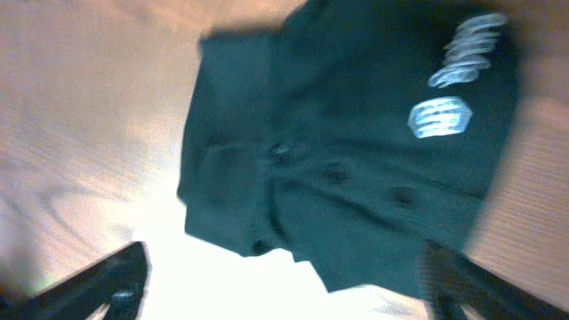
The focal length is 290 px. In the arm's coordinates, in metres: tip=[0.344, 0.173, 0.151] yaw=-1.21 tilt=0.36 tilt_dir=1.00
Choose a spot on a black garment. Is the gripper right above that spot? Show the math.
Black garment: pixel (315, 180)
Going straight down, the gripper lands at: (316, 185)
Gap right in the picture ≈ -0.002 m
Gap up in the picture ≈ 0.004 m
Picture right, in the arm's axes = (cos(yaw), sin(yaw)) = (cos(-1.21), sin(-1.21)) = (0.353, -0.936)
Picture up, in the arm's axes = (-sin(yaw), cos(yaw)) = (0.936, 0.353)
Move = gap right × picture right + gap up × picture up = -0.002 × (0.353, -0.936) + 0.004 × (0.936, 0.353) = (0.003, 0.003) m
New position = tip + move = (0.344, 0.173) + (0.003, 0.003) = (0.347, 0.176) m
Length of the move = √(0.003² + 0.003²) = 0.004 m
Lined up (within 0.02 m)? 0.004 < 0.02, so yes
